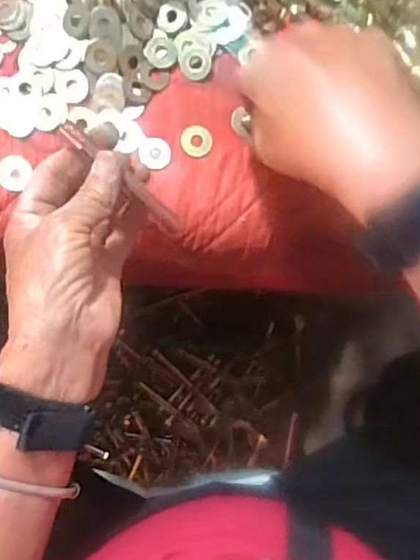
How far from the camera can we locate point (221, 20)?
0.435m

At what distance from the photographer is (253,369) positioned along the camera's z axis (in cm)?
75.9

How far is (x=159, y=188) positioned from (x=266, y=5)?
150mm

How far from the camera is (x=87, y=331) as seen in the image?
0.302 metres

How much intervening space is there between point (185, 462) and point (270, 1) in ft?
1.735

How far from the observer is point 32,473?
29.2 cm

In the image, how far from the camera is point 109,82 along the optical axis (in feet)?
1.365

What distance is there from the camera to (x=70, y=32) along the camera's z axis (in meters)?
0.411

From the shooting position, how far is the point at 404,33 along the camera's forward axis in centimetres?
45.7

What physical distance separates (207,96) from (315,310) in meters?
0.476

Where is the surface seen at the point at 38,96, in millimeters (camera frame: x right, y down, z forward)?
(-119, -124, 410)

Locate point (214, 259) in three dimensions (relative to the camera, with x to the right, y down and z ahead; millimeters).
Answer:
(2, -13, 431)

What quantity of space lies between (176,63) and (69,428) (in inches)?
10.59

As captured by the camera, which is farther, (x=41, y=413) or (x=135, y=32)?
(x=135, y=32)

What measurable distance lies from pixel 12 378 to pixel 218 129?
235 millimetres

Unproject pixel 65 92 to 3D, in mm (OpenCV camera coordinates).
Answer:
(-101, -126, 412)

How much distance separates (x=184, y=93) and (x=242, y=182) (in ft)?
0.252

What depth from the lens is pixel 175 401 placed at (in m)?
0.713

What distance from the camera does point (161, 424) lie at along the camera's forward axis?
2.356 feet
